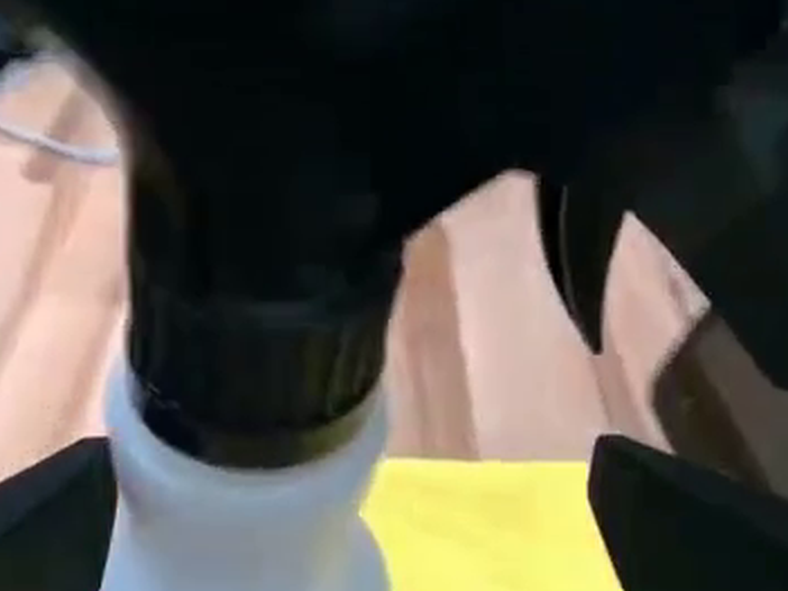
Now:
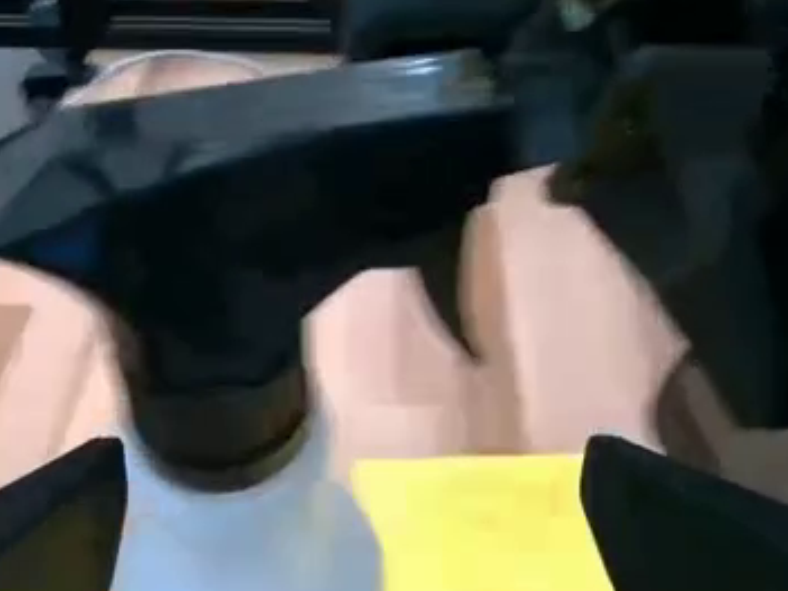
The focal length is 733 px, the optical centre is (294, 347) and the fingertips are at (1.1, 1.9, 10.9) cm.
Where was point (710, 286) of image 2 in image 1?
[761, 229]
